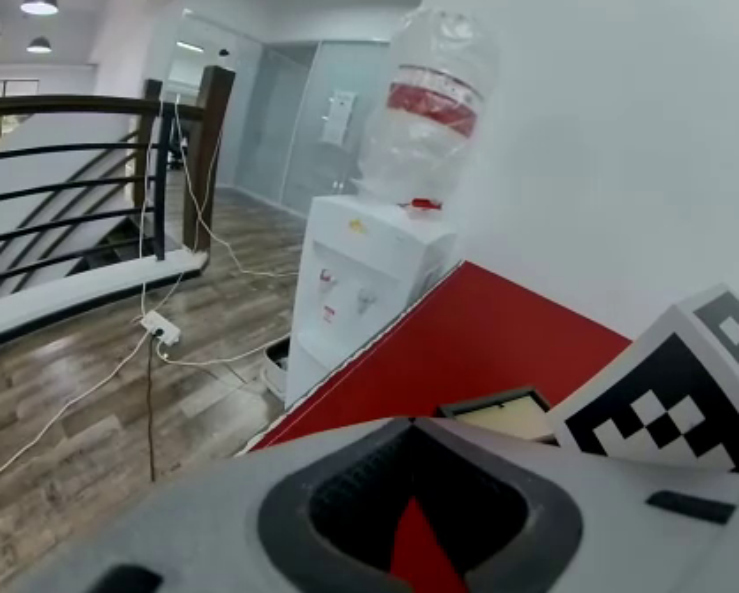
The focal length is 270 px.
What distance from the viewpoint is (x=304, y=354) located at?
0.745m

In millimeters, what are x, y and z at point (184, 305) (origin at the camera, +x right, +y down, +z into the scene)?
(-1085, 56, 1445)

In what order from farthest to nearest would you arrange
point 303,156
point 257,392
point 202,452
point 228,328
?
point 303,156 → point 228,328 → point 257,392 → point 202,452

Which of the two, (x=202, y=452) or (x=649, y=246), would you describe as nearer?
(x=649, y=246)

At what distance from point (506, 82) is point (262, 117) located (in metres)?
4.286

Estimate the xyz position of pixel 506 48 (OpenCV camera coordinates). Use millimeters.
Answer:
(371, -724, 534)

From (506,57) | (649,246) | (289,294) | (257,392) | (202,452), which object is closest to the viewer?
(649,246)

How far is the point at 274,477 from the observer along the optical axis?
0.063 m

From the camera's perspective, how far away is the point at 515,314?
51.8 cm

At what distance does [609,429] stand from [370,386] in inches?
8.50

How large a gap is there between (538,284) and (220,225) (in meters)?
2.935

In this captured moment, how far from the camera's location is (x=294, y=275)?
2.142 metres

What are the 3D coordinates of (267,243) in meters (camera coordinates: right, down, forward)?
(-1.003, -0.513, 2.561)

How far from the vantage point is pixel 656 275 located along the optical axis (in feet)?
1.632

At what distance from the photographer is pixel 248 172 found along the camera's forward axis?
13.204 feet

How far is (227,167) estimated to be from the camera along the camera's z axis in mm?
4005

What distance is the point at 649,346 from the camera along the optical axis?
0.056 m

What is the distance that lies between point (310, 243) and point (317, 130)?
11.057 feet

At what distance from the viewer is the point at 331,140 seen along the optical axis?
317.0cm

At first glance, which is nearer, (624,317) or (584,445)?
(584,445)

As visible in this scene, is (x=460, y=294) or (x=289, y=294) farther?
(x=289, y=294)

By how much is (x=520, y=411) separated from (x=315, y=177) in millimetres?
3722

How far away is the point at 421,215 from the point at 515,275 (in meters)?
0.358
